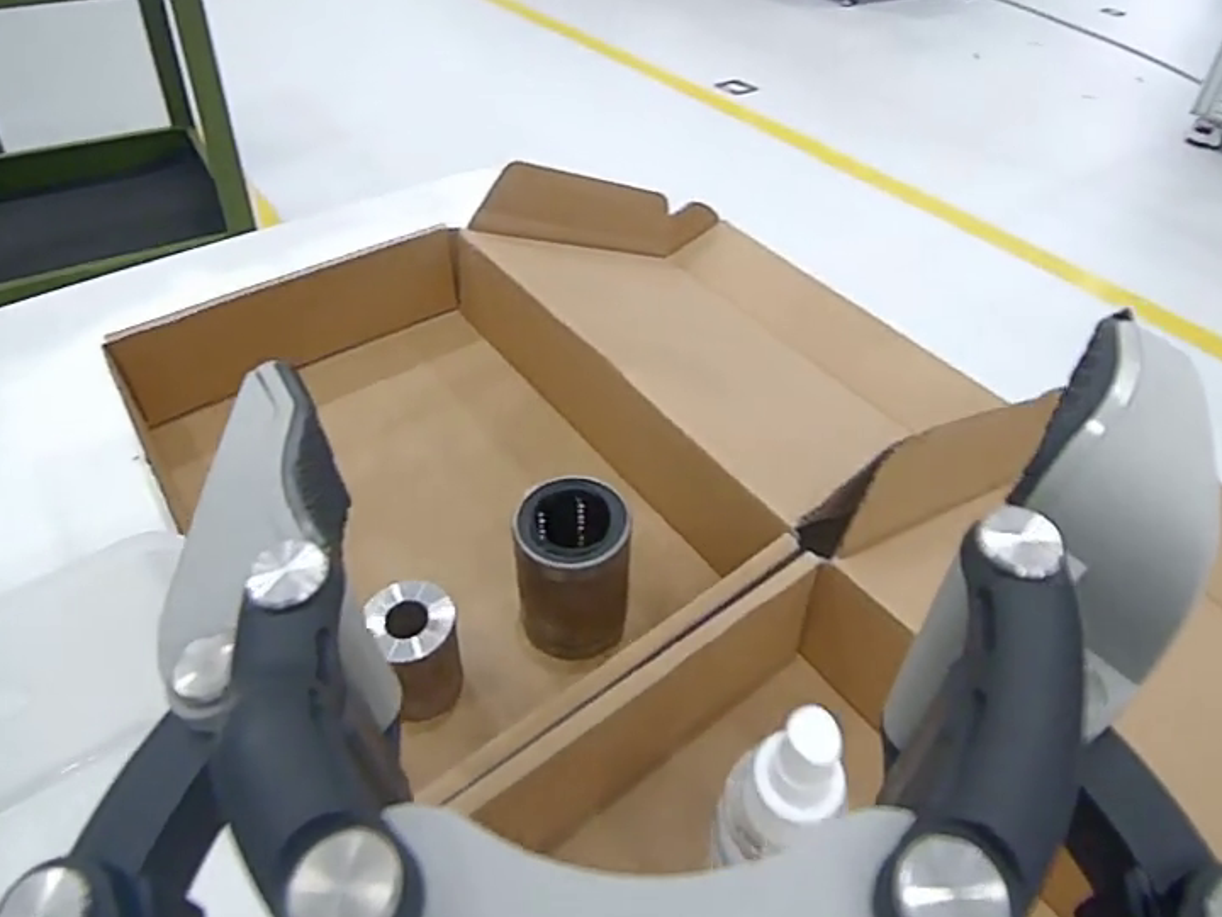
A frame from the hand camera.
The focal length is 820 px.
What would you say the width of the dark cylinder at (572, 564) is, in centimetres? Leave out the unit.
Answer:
4.7
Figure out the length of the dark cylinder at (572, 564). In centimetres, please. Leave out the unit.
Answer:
8.4
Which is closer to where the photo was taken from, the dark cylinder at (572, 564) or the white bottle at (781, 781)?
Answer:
white bottle
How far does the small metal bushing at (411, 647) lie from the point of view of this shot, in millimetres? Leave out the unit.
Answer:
326
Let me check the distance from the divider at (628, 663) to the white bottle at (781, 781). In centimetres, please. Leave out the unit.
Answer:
9.6
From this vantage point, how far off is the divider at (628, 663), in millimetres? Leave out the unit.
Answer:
309
